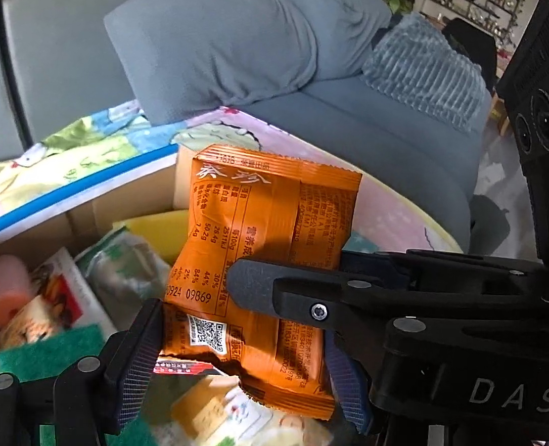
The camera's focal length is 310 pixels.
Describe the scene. A black robotic gripper holds an orange packet with printed text and a square code above a box of assorted packaged items. Behind it are a colourful patterned surface and a blue-grey sofa with cushions.
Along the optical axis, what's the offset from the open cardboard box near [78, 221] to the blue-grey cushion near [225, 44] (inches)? Around 11.3 inches
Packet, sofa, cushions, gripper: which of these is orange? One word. Packet
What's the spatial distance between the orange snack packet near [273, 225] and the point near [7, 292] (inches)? Around 8.1 inches
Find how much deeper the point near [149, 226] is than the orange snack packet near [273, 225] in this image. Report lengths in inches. Around 7.4 inches
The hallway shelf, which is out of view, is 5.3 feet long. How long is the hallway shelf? 5.3 feet
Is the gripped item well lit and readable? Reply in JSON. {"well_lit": true, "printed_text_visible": true}
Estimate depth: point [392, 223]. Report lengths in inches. Around 18.8 inches
